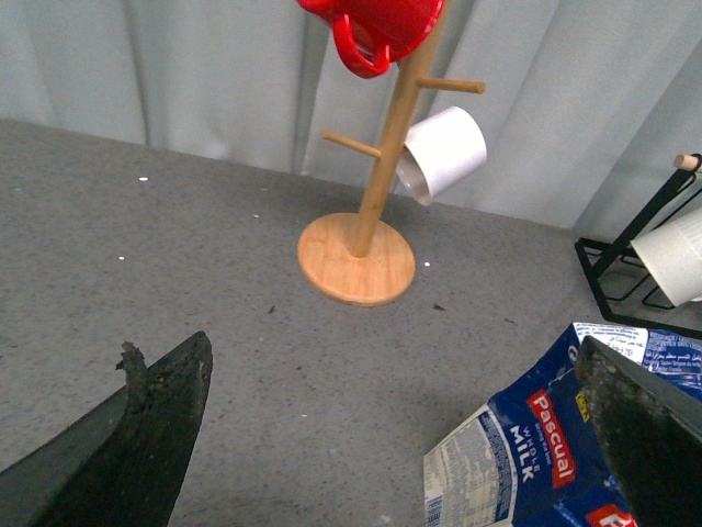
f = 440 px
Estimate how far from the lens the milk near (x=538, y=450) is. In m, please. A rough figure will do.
Around 0.23m
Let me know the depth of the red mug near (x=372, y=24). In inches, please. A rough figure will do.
Around 10in
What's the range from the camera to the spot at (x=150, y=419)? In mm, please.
Around 75mm
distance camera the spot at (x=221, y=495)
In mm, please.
Around 300mm
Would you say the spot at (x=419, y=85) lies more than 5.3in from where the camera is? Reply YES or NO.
YES
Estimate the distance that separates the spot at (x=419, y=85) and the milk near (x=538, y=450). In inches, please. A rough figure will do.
Around 10in
